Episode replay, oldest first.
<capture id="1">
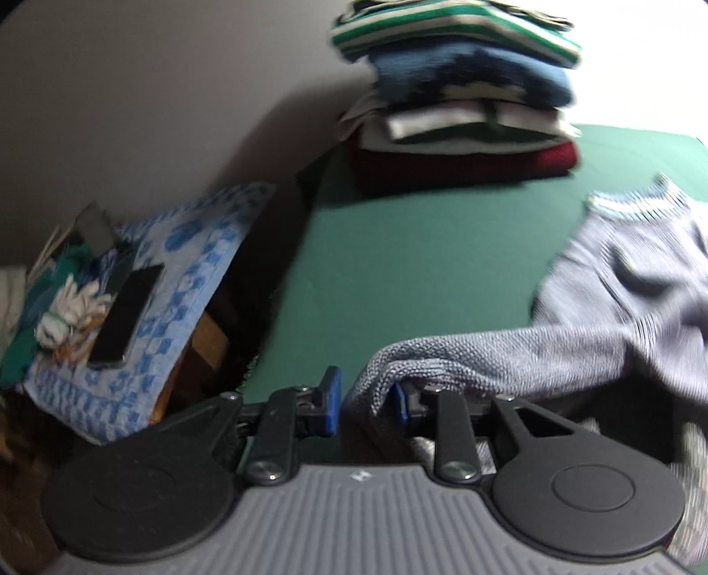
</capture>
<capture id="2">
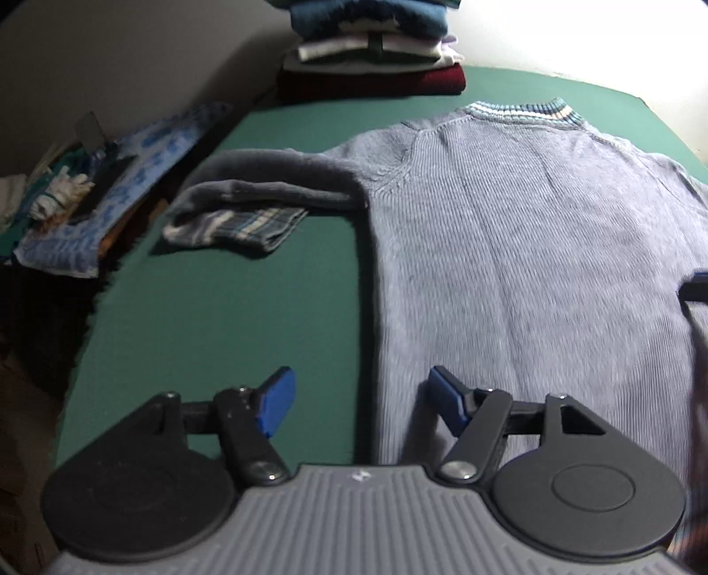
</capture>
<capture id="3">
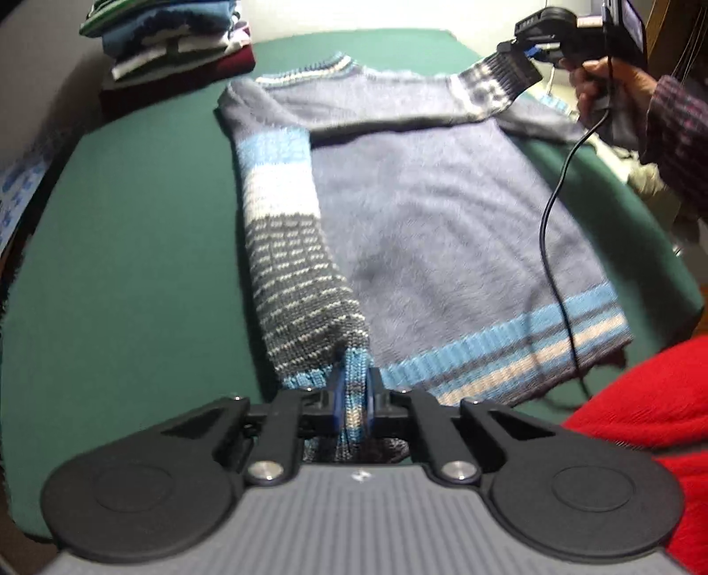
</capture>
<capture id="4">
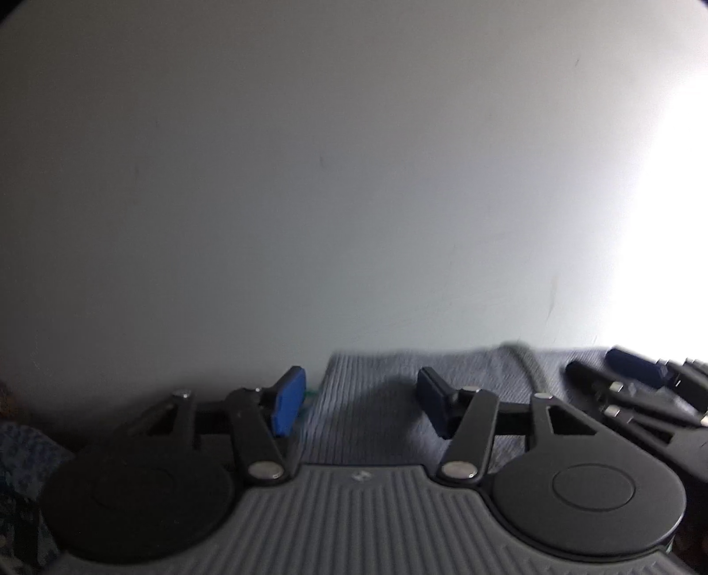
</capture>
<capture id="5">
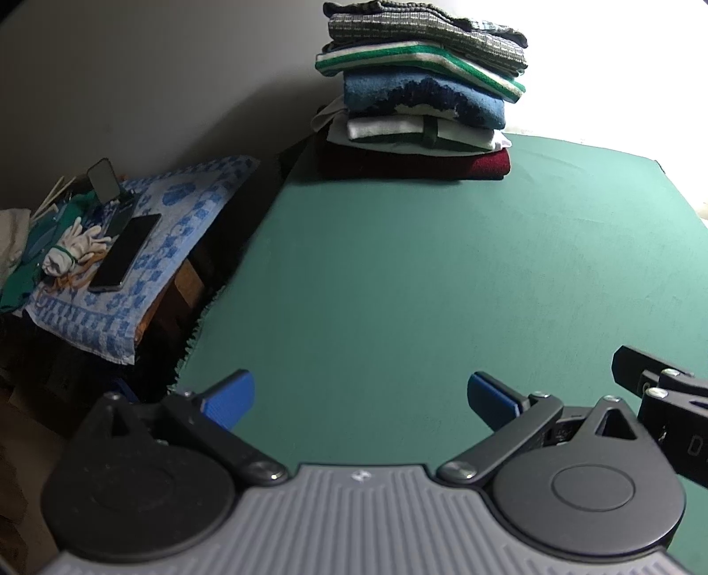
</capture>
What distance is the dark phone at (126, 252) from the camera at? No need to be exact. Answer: 42 cm.
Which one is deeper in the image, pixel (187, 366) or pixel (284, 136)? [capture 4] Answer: Pixel (187, 366).
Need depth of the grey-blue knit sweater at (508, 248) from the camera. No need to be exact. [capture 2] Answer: 21 cm.
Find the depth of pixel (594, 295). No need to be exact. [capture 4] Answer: 27 cm.
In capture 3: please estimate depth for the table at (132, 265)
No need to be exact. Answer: 24 cm.
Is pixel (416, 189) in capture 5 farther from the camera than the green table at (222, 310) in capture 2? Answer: Yes.
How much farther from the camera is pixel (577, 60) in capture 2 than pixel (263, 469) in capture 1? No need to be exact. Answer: 38 cm.
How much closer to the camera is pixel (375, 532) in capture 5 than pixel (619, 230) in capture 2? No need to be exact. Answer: 17 cm.
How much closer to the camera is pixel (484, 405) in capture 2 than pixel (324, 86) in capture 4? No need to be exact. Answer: 9 cm.
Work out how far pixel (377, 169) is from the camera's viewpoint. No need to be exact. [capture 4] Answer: 21 cm.
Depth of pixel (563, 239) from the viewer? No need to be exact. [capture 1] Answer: 26 cm.
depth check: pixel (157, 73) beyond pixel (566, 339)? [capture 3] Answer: Yes.
